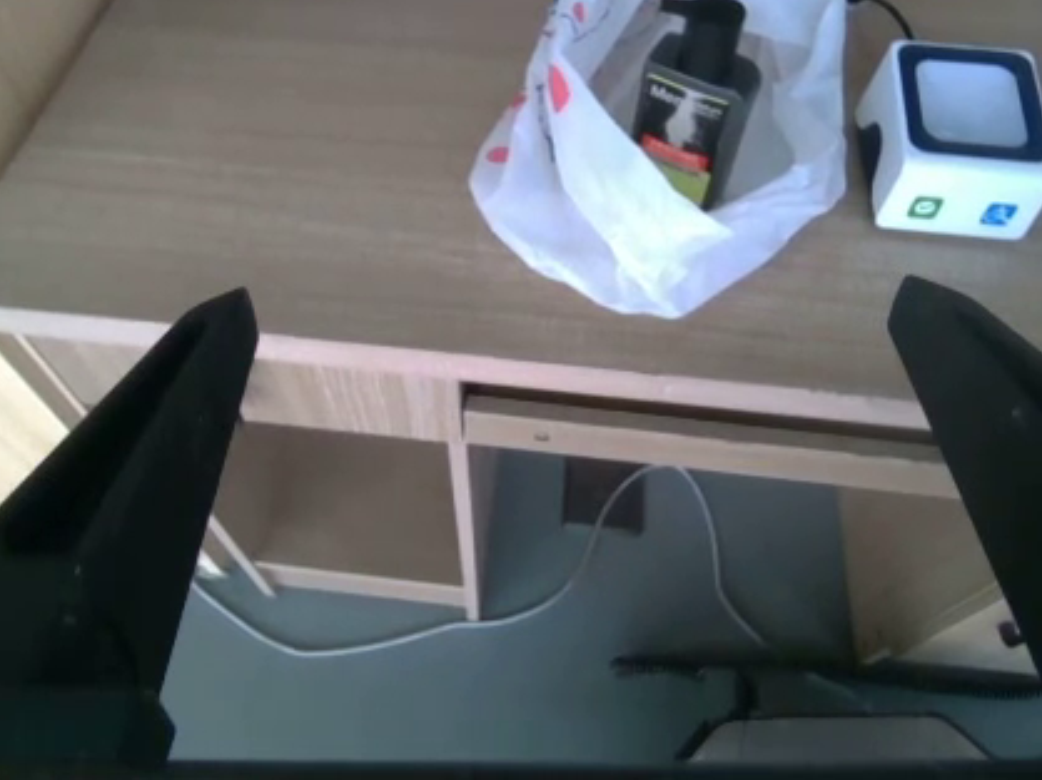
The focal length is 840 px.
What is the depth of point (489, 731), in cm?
97.9
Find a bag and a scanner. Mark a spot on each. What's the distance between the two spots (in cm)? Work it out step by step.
Bag: at (554, 180), depth ~ 46.8 cm
Scanner: at (968, 133), depth ~ 48.4 cm
Offset across the image ~ 24.6 cm
Depth offset = 48.4 - 46.8 = 1.6 cm
Distance = sqrt(offset across the image**2 + depth offset**2) = sqrt(24.6**2 + 1.6**2) = 24.7 cm
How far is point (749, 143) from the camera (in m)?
0.543
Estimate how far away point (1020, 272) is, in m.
0.498
